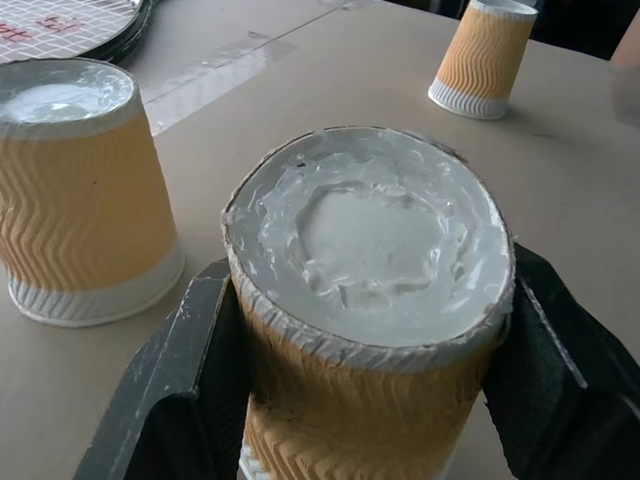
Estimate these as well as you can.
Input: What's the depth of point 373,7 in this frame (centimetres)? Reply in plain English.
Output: About 57.1cm from the camera.
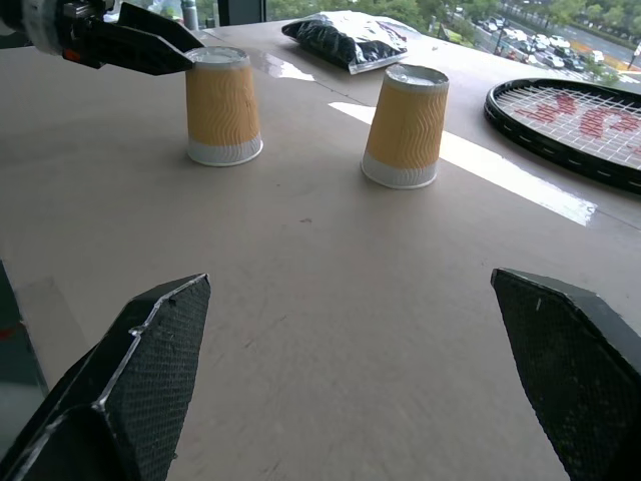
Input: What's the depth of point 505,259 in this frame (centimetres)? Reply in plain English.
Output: About 27.2cm from the camera.
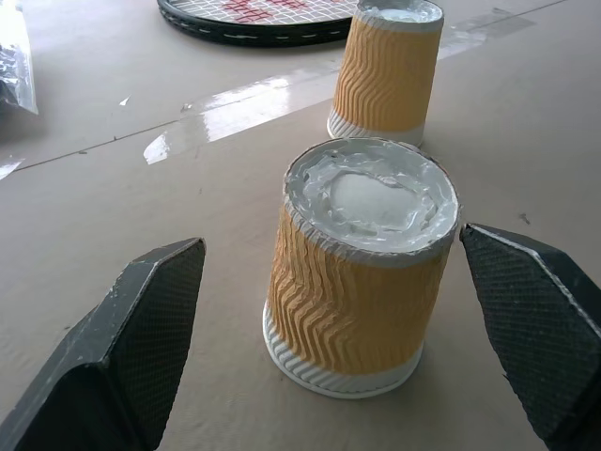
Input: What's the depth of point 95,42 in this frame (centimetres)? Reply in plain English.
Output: About 37.7cm from the camera.
